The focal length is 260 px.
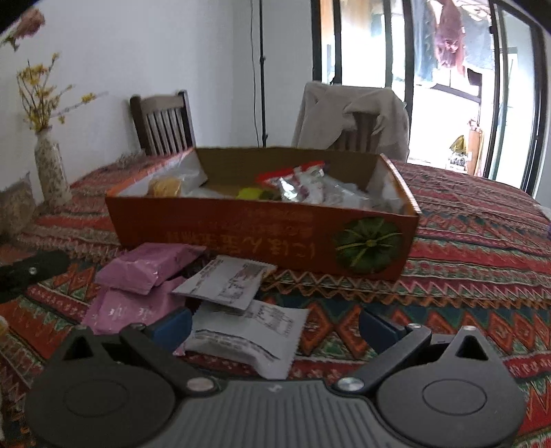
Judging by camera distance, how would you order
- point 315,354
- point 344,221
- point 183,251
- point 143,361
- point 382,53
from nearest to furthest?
point 143,361
point 315,354
point 344,221
point 183,251
point 382,53

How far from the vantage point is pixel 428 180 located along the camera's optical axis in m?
0.487

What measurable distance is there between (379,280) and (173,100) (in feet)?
3.829

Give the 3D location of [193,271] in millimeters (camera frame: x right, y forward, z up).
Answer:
(-76, 226, -20)

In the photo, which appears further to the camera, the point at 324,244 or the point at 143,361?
the point at 324,244

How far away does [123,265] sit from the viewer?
0.182 m

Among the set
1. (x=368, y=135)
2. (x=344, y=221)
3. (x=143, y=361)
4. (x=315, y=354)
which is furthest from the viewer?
(x=368, y=135)

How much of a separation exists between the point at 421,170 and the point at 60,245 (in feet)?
2.546

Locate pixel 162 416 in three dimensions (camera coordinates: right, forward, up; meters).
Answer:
(-0.024, 0.042, -0.036)

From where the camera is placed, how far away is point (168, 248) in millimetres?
223

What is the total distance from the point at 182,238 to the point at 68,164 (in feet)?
2.119

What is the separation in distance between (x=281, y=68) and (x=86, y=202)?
171.8 centimetres

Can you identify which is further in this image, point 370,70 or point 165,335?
point 370,70

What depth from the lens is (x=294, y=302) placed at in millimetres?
209

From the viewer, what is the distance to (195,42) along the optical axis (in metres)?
1.019

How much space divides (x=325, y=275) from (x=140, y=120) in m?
0.916

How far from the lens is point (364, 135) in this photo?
1.058 m

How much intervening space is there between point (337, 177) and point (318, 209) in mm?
229

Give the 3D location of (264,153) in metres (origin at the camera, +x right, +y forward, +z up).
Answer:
(-0.020, 0.407, 0.160)

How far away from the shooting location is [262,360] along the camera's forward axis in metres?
0.150

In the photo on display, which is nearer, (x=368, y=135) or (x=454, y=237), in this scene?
(x=454, y=237)

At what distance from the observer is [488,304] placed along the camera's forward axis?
18.5 centimetres

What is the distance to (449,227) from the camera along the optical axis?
0.310m
